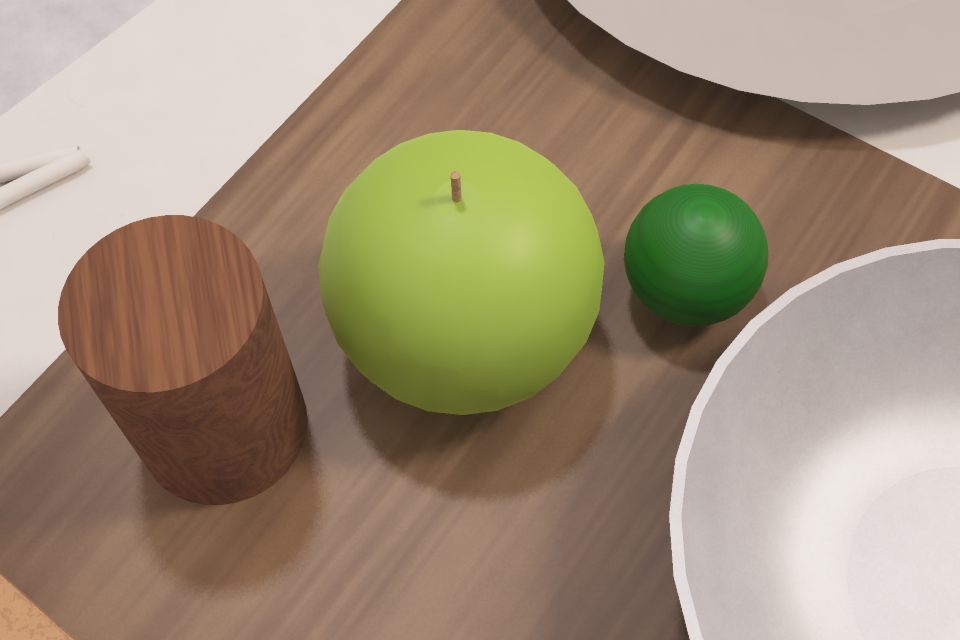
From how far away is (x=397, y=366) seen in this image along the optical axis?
32.2 cm

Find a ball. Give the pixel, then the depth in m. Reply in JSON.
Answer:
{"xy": [696, 255], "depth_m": 0.346}

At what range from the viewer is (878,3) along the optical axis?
0.437 metres

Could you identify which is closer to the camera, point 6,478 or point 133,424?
point 133,424

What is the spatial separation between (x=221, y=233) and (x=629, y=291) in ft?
0.451

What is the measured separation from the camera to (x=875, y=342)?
0.353 m

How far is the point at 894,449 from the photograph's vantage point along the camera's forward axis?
35.4cm

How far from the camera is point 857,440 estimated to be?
354 millimetres

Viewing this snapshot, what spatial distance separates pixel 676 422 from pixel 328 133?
0.156m

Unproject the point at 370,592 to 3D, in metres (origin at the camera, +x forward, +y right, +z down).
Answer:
(0.341, -0.031, 0.076)

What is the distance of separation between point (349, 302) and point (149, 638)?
0.109 meters

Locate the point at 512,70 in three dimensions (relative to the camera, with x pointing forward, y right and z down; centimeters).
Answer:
(43.1, 1.1, -8.8)

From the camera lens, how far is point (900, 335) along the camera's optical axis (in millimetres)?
354

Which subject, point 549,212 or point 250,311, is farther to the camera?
point 549,212

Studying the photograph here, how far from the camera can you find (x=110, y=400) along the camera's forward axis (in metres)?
0.300

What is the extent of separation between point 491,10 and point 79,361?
220mm

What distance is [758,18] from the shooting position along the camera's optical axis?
1.419 feet

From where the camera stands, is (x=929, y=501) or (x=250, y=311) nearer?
(x=250, y=311)
